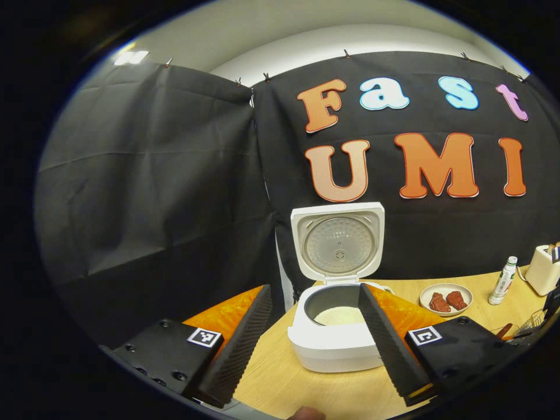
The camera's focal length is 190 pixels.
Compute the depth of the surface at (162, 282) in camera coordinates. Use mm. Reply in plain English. The range from the camera to the surface at (162, 282) is 538 millimetres.
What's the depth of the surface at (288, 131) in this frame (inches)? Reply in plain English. The surface at (288, 131) sits 40.3 inches from the camera.
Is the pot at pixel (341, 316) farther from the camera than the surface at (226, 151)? No.
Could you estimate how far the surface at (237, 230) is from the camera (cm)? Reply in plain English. The estimated depth of the surface at (237, 230) from the camera is 89.3 centimetres.
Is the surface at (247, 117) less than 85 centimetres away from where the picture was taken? No.
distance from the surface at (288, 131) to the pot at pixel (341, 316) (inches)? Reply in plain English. The straight-line distance between the surface at (288, 131) and the pot at pixel (341, 316) is 42.0 inches.
